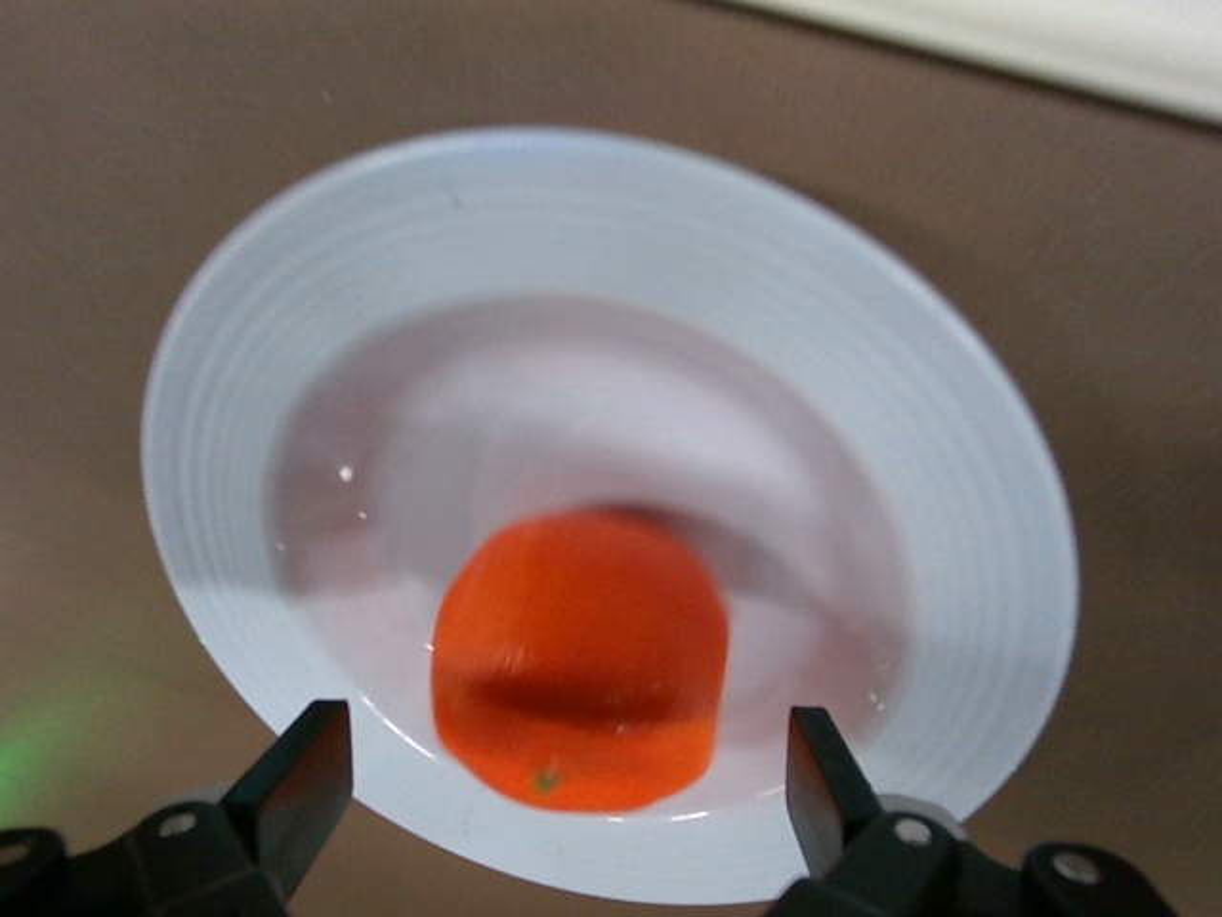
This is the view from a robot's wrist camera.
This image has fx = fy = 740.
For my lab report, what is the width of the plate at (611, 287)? 20.7 cm wide.
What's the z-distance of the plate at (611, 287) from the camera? I'd say 14.0 cm.
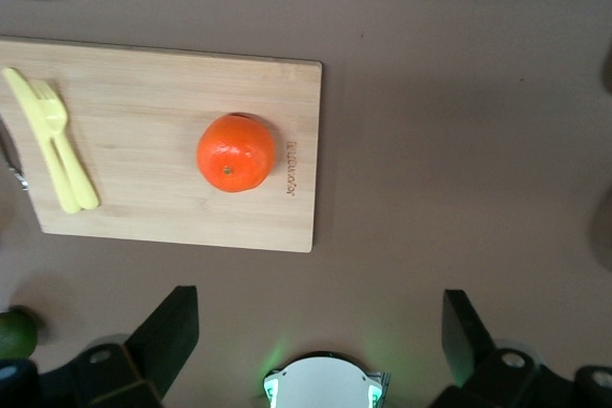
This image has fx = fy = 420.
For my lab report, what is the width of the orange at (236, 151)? 7.5 cm wide.
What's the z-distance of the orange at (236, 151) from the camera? I'd say 38.5 cm.
